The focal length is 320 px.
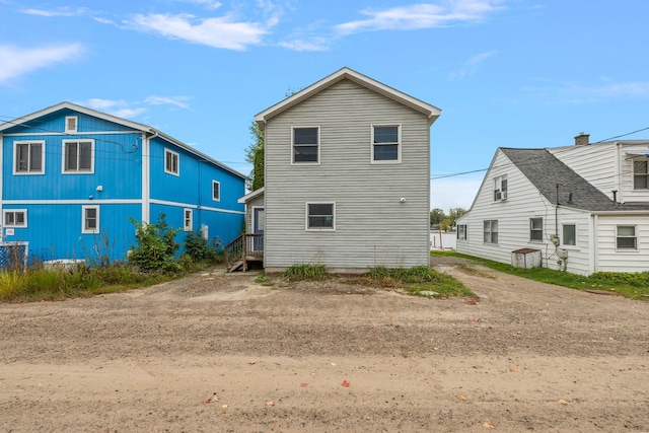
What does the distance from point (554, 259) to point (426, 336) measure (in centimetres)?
1144

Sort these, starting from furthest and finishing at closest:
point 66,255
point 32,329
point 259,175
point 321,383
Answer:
point 259,175 > point 66,255 > point 32,329 > point 321,383

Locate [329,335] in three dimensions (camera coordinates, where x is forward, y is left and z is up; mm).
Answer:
(5512, -79, -2041)

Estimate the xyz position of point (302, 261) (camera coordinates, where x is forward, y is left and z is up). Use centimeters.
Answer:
(1196, 81, -167)

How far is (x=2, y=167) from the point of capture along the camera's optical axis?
14.2m

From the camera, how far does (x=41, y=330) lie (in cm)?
580

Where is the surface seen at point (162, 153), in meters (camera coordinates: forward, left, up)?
(14.65, 7.40, 2.87)

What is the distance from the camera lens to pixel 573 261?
12570 millimetres

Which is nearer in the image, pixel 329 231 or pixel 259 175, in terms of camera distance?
pixel 329 231

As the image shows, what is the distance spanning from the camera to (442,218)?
70000 millimetres

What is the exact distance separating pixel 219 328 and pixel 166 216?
1077 cm

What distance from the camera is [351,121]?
39.9 feet

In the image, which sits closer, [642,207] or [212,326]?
[212,326]

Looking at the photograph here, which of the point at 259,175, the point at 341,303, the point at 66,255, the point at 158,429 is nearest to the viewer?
the point at 158,429

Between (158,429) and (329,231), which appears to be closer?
(158,429)

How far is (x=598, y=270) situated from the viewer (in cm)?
1160

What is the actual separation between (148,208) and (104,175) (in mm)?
2449

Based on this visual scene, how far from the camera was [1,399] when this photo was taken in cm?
340

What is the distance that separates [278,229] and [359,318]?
20.8 ft

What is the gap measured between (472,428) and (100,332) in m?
5.99

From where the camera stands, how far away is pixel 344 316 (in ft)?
22.0

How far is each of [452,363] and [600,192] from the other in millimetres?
13819

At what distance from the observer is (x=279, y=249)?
12.1 m
